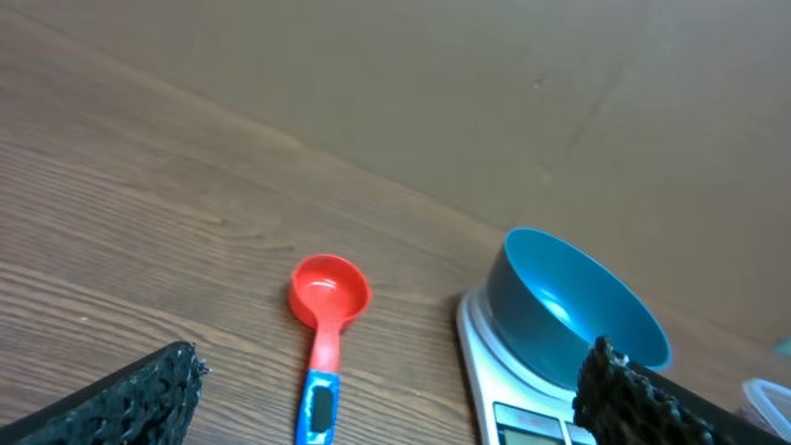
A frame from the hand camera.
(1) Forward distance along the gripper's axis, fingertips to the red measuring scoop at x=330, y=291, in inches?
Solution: 8.0
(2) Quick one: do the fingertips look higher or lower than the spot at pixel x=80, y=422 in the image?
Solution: higher
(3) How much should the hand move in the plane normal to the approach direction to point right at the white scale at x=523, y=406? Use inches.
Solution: 4.0 to the right; 8.0 down
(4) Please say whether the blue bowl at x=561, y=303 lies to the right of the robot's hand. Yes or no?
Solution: yes
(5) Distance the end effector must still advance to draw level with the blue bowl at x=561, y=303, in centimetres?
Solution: 28.5
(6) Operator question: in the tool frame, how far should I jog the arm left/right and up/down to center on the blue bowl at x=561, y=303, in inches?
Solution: 7.1 to the right; 7.8 down
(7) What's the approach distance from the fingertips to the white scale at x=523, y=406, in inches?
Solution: 6.1
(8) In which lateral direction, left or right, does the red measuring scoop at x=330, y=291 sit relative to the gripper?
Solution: left
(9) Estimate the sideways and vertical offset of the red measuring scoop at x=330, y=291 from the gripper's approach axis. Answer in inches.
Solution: 2.2 to the left; 4.9 down
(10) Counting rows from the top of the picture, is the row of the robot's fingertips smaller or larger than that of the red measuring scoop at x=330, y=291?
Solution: larger
